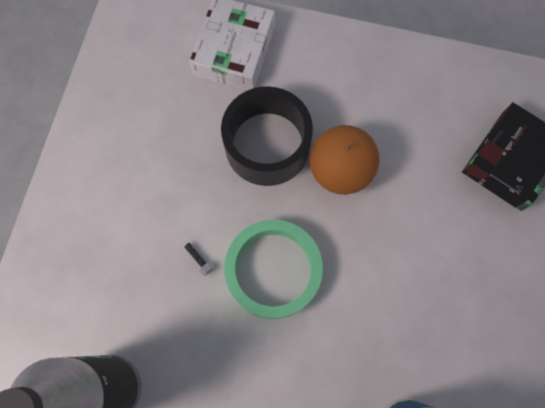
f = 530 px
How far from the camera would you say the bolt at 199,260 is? About 0.538 metres
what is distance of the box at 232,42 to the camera About 0.579 metres
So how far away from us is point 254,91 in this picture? About 0.544 metres
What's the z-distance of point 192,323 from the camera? About 0.530 metres
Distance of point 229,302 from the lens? About 0.535 metres
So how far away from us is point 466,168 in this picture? About 0.556 metres
